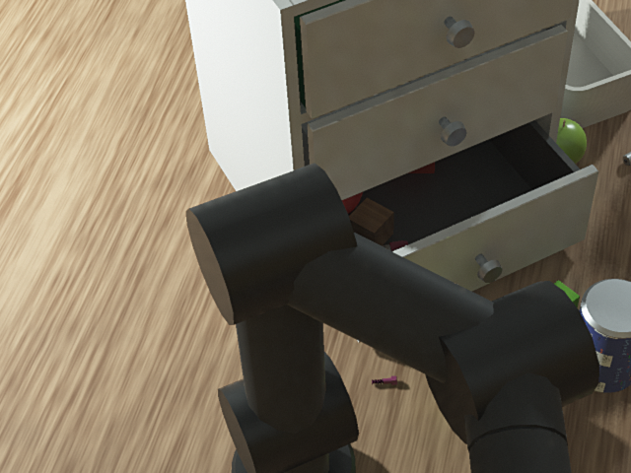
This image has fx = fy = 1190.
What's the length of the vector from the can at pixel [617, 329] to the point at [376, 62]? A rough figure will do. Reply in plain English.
36 cm or so.
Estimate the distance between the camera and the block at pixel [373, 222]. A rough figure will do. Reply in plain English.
134 cm from the camera.
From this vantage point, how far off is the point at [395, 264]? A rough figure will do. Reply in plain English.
Roughly 87 cm from the viewpoint.
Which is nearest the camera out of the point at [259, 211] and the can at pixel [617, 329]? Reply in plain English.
That's the point at [259, 211].
